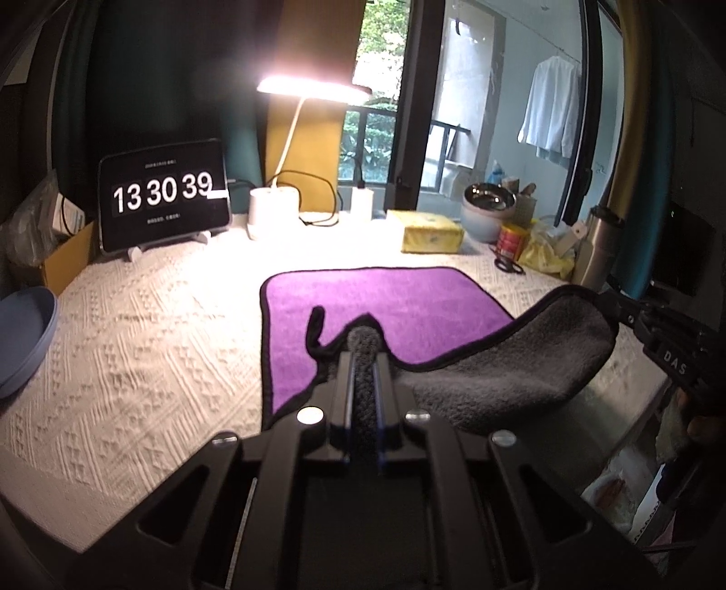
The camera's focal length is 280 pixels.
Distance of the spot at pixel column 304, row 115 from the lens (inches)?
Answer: approx. 16.0 inches
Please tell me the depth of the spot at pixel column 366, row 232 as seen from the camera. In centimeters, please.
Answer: approx. 51.9 centimeters
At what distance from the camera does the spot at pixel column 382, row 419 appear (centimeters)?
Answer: approx. 7.6 centimeters
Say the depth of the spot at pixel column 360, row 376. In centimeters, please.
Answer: approx. 11.8 centimeters
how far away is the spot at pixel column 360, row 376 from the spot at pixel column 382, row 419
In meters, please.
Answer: approx. 0.042 meters
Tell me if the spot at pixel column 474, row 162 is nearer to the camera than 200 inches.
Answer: yes
